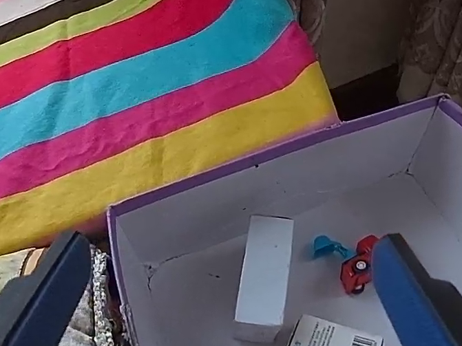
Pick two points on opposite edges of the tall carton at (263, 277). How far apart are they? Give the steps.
Physical size ≈ 3.4 cm
Edges: (240, 274), (288, 282)
Apparent size = √((288 − 240)² + (282 − 274)²) = 49 px
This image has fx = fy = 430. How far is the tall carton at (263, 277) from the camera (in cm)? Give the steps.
Distance from the camera = focal length × physical size ÷ apparent size = 430 × 3.4 ÷ 49 = 29.8 cm
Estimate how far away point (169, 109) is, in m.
0.35
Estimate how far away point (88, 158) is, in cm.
31.2
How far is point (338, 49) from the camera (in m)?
0.96
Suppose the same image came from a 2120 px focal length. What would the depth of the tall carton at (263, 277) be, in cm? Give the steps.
Distance from the camera = focal length × physical size ÷ apparent size = 2120 × 3.4 ÷ 49 = 147.1 cm
